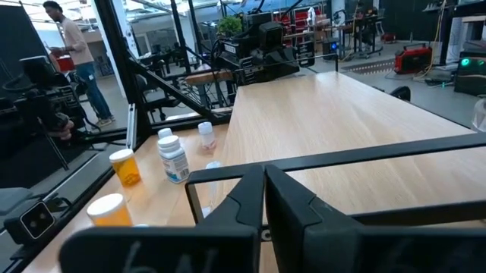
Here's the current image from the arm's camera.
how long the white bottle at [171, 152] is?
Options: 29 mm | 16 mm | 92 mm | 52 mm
92 mm
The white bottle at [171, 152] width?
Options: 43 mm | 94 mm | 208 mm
43 mm
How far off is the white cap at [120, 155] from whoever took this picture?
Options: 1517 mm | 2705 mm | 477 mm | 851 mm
477 mm
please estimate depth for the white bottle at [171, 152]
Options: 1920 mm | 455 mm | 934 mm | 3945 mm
455 mm
